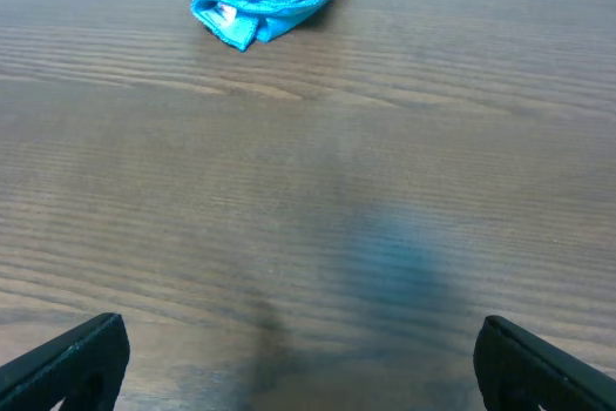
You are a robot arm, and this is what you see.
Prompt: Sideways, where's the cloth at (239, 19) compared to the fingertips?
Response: 5.0 centimeters to the left

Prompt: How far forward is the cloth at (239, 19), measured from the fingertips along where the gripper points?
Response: 29.1 centimeters

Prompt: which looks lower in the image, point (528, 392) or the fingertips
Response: point (528, 392)

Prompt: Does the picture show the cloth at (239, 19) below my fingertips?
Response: no

